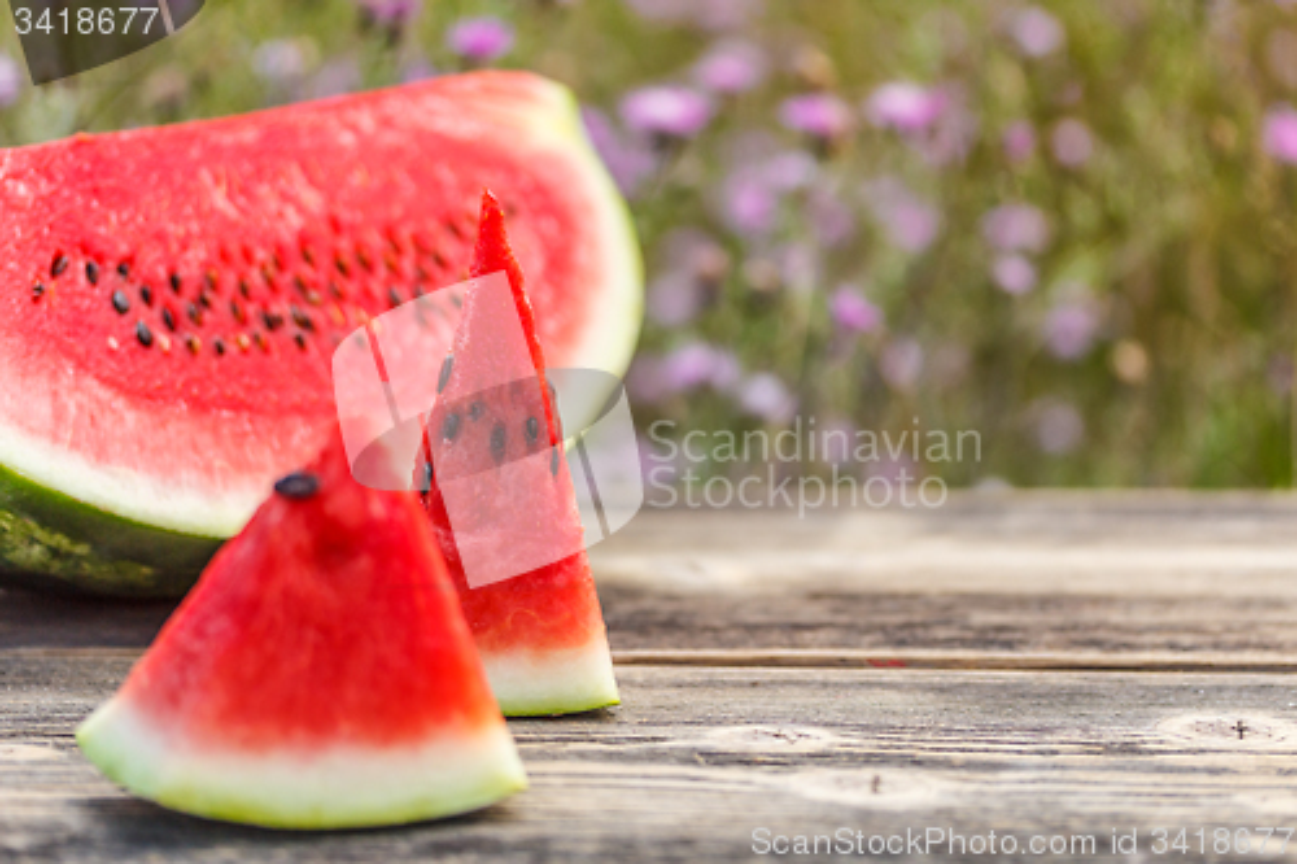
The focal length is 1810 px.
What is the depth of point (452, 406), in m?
0.505
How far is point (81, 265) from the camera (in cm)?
57.7
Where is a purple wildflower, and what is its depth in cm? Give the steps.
Position in the image: (665, 112)
Endpoints: (621, 110), (709, 112)
Size in the image = sqrt((709 - 621)^2 + (112 - 110)^2) = 88 px
Real size ≈ 4.2 cm
Distance = focal length * real size / size in the image = 1810 * 4.2 / 88 = 86.4 cm
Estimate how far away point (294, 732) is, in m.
0.432
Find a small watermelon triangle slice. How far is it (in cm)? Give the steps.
Position in the image: (509, 520)
Endpoints: (483, 198), (551, 712)
Size in the image = sqrt((551 - 483)^2 + (712 - 198)^2) = 518 px
Real size ≈ 14.5 cm
Distance = focal length * real size / size in the image = 1810 * 14.5 / 518 = 50.7 cm
